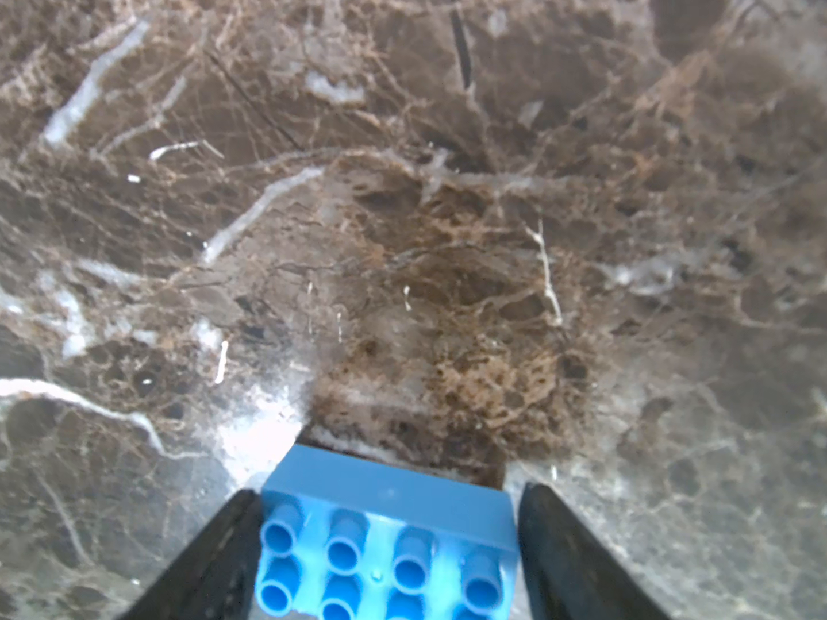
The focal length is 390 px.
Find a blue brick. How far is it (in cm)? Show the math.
Location: (389, 549)
Opposite edges: (262, 527), (513, 585)
Apparent size = sqrt((513 - 262)^2 + (585 - 527)^2) = 258 px
Physical size ≈ 5.9 cm
Distance = focal length * physical size / apparent size = 390 * 5.9 / 258 = 8.9 cm
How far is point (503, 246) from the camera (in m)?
0.099
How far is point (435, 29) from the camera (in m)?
0.092
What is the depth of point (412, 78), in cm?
9.5
